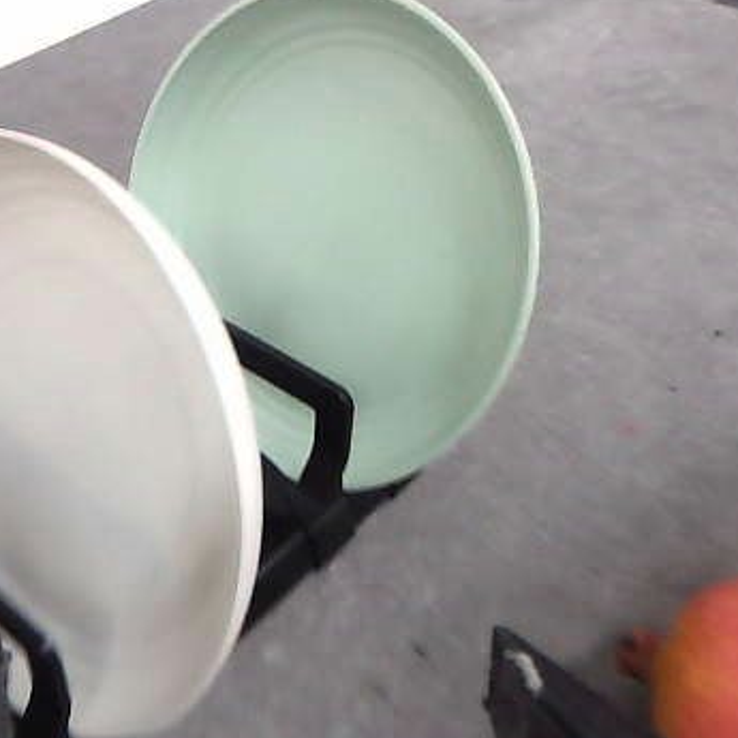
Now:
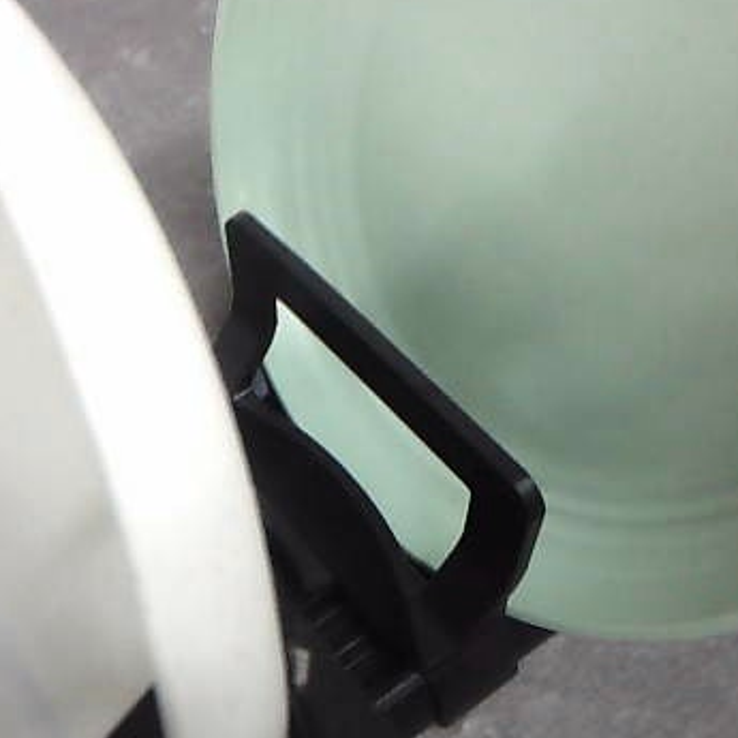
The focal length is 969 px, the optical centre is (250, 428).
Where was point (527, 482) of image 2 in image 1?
[344, 393]
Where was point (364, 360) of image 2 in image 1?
[248, 356]
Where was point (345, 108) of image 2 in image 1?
[206, 238]
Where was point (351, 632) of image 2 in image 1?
hidden
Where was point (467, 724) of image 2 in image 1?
[332, 565]
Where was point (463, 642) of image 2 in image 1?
[323, 507]
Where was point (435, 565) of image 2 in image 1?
[301, 472]
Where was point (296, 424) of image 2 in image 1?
hidden
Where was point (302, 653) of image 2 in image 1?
on the gripper
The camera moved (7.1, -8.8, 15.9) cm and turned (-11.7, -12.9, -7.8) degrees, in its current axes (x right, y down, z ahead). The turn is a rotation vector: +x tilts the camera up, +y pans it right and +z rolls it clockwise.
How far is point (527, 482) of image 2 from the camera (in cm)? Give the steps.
Same point in image 1: (344, 393)
Lens distortion: small
Corrected for the turn = (344, 393) rotated by (11.7, 12.9, 7.8) degrees = (598, 213)
Parallax in y = 213 - 482 = -269 px
Pixels from centre = 213 - 428 = -215 px
Depth = (focal length * move down - pixels from centre * move ahead) / parallax = (969 * (-8.8) - (-215) * 15.9) / (-269) = (-8527.2 - (-3418.5)) / (-269) = -5108.7 / (-269) = 19.0 cm
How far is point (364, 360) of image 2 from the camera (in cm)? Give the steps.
Same point in image 1: (248, 356)
Lens distortion: small
Corrected for the turn = (248, 356) rotated by (11.7, 12.9, 7.8) degrees = (499, 162)
Parallax in y = 162 - 360 = -198 px
Pixels from centre = 162 - 428 = -266 px
Depth = (focal length * move down - pixels from centre * move ahead) / parallax = (969 * (-8.8) - (-266) * 15.9) / (-198) = (-8527.2 - (-4229.4)) / (-198) = -4297.8 / (-198) = 21.7 cm
